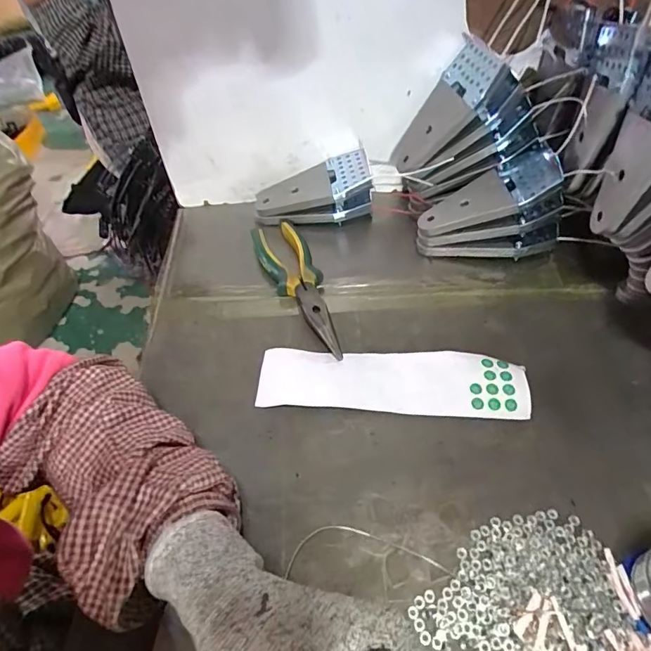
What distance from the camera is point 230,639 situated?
7.60 inches

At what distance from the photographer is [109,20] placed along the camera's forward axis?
83.7 centimetres

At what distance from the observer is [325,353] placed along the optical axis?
0.407 meters

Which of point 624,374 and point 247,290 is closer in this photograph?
point 624,374

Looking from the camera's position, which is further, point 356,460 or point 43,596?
point 43,596

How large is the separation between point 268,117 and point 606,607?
1.713ft

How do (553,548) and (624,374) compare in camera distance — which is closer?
(553,548)

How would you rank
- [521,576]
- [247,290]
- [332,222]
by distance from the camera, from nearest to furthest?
1. [521,576]
2. [247,290]
3. [332,222]

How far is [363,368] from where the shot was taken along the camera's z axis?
39.6 centimetres

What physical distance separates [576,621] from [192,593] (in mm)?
225

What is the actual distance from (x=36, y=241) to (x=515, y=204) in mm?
1390

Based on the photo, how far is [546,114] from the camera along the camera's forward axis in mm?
455

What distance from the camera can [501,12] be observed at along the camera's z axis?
1.391 feet

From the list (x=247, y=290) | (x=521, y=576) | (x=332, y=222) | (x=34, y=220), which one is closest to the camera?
(x=521, y=576)

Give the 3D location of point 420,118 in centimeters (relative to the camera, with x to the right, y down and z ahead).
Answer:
(10.2, -22.2, 48.6)

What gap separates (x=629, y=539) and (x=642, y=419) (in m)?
0.104

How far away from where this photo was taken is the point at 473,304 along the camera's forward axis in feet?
1.455

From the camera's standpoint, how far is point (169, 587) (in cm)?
22.1

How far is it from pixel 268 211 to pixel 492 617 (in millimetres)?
427

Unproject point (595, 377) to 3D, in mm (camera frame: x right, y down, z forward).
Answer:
(230, 44, 387)

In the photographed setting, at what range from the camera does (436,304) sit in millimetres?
447

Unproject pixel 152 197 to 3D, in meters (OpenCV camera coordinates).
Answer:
(-0.223, -0.165, 0.582)

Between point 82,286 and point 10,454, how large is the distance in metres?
1.462
